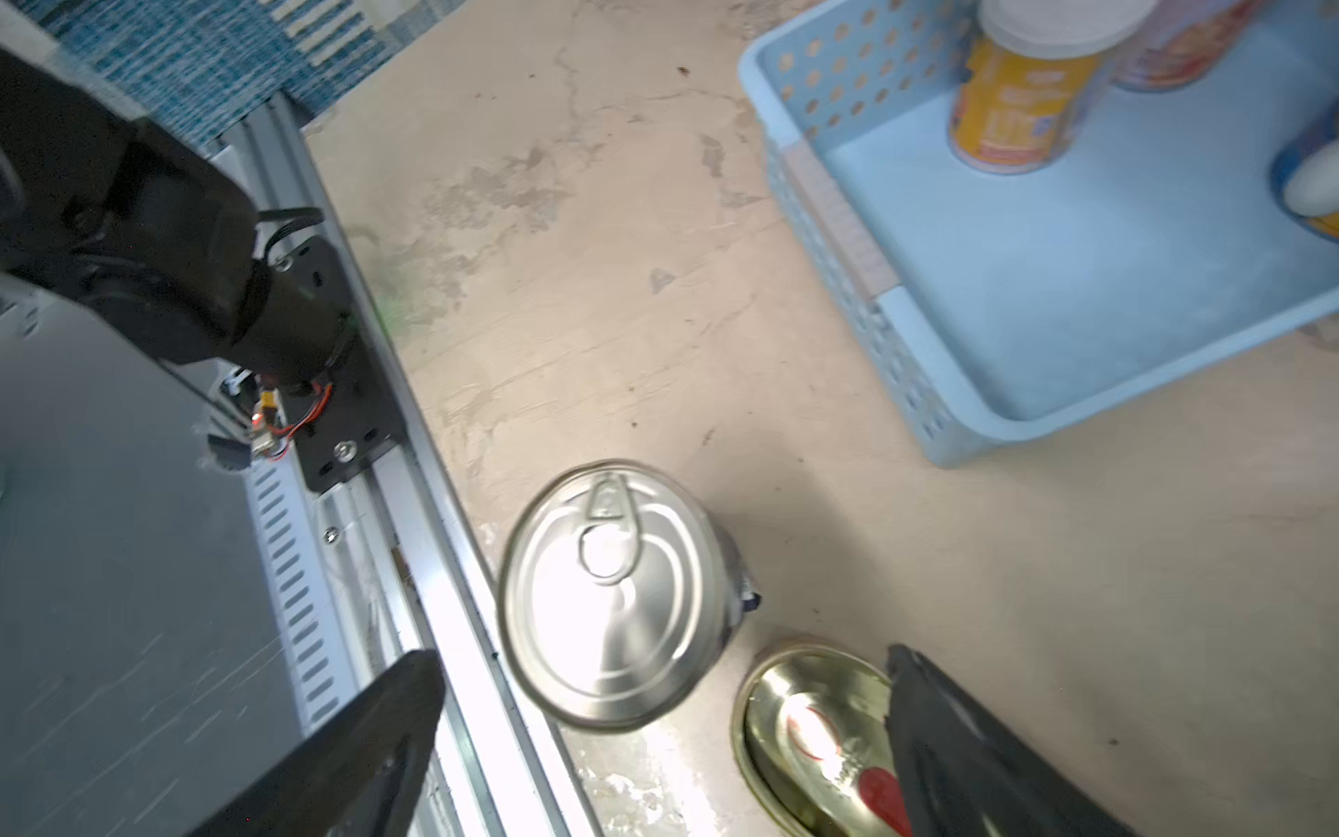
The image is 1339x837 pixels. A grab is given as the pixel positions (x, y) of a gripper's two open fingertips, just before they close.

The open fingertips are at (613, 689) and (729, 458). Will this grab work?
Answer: No

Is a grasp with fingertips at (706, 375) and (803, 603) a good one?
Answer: No

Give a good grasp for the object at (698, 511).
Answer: [[580, 735], [749, 525]]

